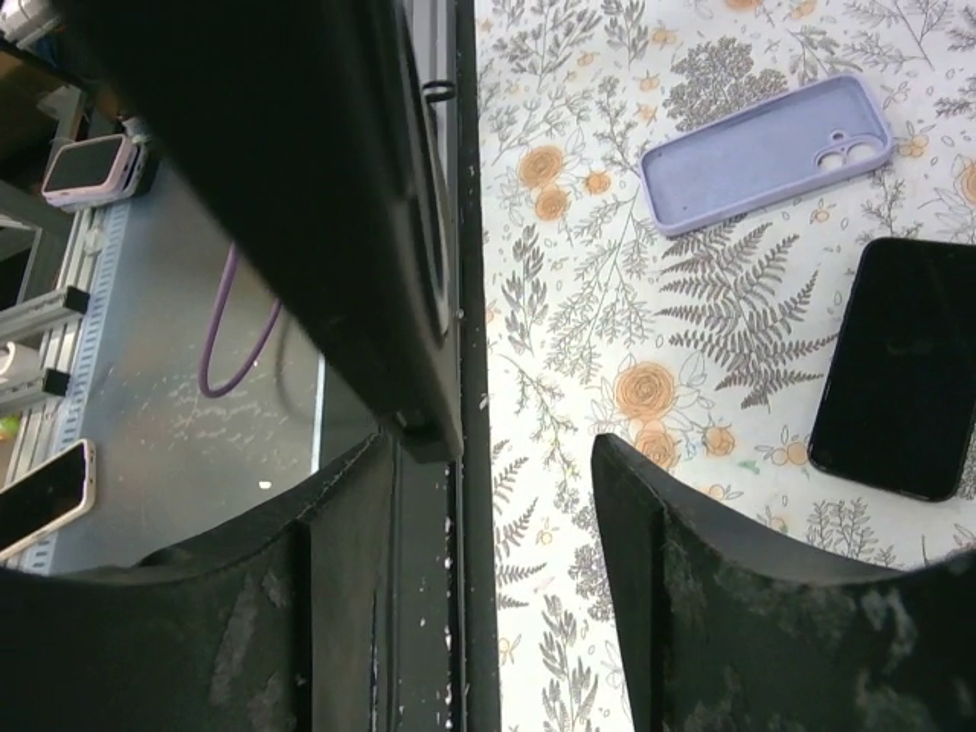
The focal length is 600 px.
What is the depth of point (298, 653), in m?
0.083
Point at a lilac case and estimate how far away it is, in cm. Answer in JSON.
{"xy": [760, 156], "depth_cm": 40.9}
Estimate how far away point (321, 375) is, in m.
0.522
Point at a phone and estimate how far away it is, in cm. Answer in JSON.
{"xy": [892, 427], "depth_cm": 32.2}
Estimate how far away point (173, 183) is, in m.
0.729
